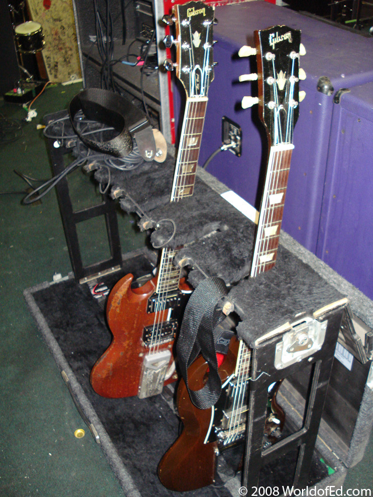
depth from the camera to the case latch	1.20 meters
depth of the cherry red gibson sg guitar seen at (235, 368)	1.41 meters
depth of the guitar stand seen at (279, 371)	1.21 meters
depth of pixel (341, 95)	1.23 meters
